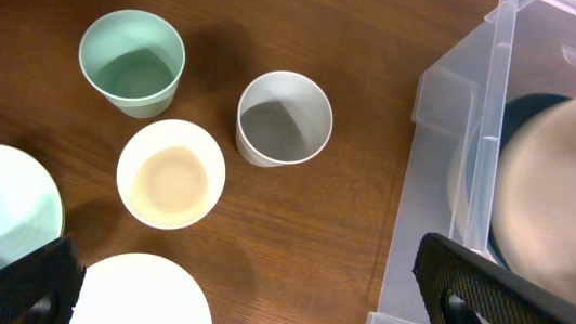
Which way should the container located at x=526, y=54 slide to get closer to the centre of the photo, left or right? left
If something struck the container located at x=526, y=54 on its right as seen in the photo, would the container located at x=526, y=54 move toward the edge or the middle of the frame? the middle
